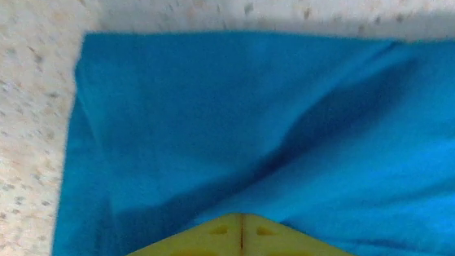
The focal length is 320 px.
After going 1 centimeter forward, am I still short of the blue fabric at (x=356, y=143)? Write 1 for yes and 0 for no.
1

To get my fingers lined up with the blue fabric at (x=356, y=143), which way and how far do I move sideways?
Maybe 42 millimeters right.

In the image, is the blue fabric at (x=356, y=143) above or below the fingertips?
The blue fabric at (x=356, y=143) appears above the fingertips in the image.

